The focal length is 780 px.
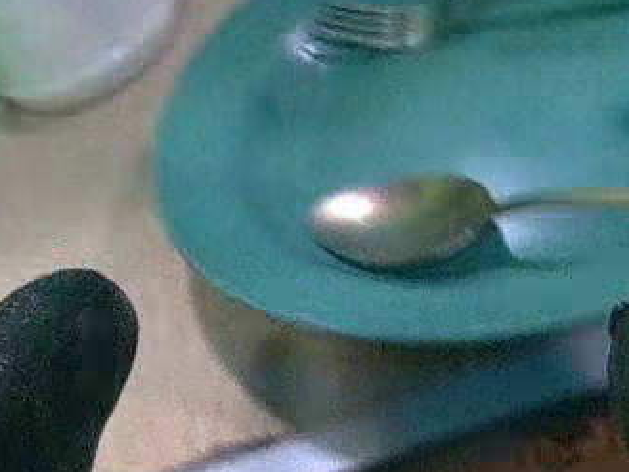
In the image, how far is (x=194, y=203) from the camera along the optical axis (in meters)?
0.25

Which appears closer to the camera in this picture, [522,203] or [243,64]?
[522,203]

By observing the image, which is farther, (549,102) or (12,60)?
(12,60)

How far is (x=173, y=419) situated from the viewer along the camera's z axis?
234mm

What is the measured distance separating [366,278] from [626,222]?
0.07 metres

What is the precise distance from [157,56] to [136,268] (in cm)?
15.0

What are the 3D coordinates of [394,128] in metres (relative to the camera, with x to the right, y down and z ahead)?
(0.028, -0.038, 0.278)

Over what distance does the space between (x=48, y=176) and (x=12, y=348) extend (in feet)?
0.95

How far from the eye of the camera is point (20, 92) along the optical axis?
378 mm

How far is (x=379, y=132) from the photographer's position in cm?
27.9

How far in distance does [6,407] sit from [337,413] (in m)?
0.15

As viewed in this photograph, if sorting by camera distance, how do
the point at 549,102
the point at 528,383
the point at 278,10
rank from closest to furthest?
the point at 528,383
the point at 549,102
the point at 278,10

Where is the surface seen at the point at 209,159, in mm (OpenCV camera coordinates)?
(-36, -26, 271)

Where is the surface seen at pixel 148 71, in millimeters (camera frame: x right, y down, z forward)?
(-82, -80, 385)

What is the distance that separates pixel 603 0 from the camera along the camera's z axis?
0.912 feet

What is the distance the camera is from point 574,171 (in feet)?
0.78

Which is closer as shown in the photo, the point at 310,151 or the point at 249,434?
the point at 249,434

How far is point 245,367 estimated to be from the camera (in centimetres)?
23.7

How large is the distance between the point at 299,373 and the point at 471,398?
51mm

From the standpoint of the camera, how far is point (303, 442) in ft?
0.70

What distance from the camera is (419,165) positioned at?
0.857 ft

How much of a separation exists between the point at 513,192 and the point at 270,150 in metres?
0.09

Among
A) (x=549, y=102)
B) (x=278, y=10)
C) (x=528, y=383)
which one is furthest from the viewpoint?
(x=278, y=10)
